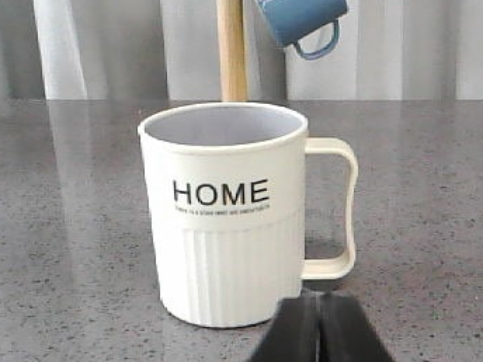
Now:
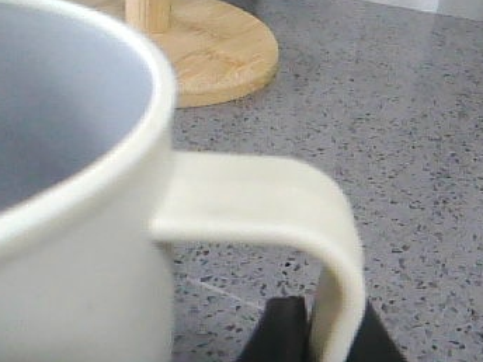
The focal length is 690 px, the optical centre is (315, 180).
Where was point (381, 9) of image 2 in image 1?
[366, 103]
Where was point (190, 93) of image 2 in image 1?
hidden
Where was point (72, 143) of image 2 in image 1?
[264, 132]
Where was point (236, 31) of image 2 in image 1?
hidden
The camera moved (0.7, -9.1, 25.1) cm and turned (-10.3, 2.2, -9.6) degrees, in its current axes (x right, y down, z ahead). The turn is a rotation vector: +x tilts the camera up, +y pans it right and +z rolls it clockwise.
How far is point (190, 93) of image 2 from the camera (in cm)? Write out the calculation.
Match in image 1: hidden, so can't triangulate
Depth ≈ 30.3 cm
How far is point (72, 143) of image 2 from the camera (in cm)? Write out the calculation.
Match in image 1: (264, 132)
Lens distortion: small
Corrected for the turn = (264, 132) rotated by (10.3, -2.2, 9.6) degrees = (255, -6)
Parallax in x = 255 - 72 = 183 px
Pixels from centre = 255 - 315 = -60 px
Depth = (focal length × move right - pixels from centre × move ahead) / parallax = (690 × 0.7 - (-60) × 25.1) / 183 = (483 - (-1506)) / 183 = 1989 / 183 = 10.9 cm
